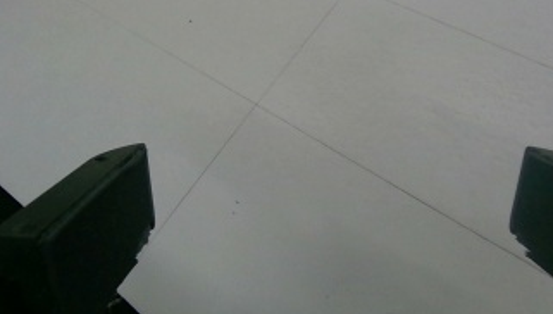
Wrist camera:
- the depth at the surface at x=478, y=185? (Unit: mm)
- Close to 164 millimetres.
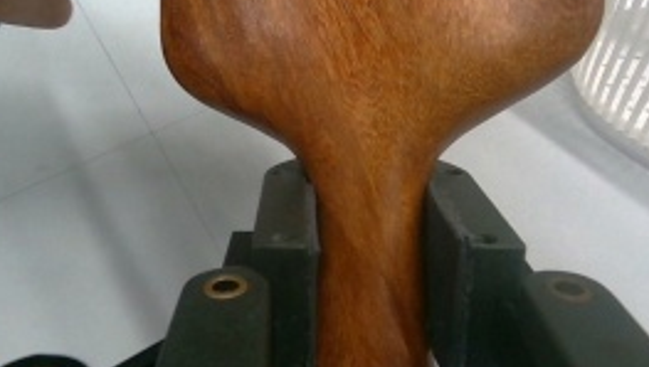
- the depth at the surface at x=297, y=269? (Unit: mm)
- Close to 70 millimetres.
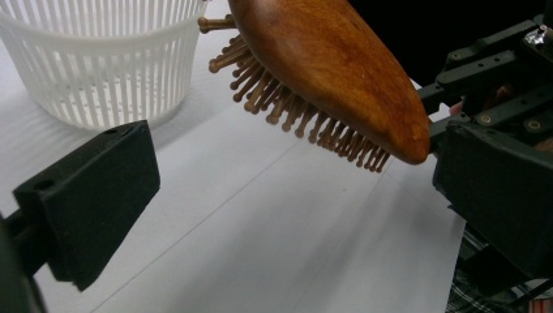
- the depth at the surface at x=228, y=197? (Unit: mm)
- Close to 236 millimetres.
